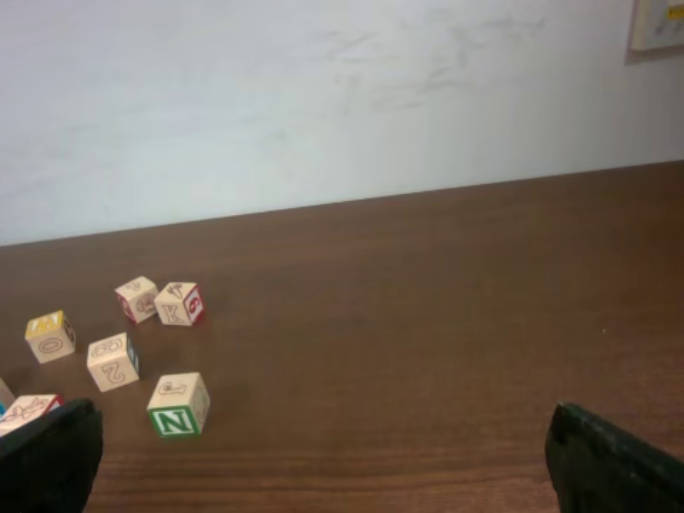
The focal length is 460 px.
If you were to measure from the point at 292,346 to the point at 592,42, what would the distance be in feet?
1.580

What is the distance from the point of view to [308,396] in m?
0.335

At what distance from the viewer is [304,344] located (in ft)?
1.267

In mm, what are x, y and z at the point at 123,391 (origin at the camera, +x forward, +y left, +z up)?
(362, 176, -108)

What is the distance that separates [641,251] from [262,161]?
0.432m

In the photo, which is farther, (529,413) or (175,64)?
(175,64)

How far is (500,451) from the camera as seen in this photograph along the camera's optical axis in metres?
0.278

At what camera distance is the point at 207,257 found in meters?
0.543

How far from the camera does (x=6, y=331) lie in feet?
1.506

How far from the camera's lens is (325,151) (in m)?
0.594

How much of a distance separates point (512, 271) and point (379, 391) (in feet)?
0.625

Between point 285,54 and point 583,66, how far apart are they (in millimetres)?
348

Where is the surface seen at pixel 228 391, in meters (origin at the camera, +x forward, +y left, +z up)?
(0.348, 0.087, -0.102)

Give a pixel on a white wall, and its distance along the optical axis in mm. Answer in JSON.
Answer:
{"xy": [297, 99], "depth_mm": 560}

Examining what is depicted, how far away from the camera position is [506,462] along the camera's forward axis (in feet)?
0.890

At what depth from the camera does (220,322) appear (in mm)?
428

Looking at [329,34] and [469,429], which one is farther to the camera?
[329,34]
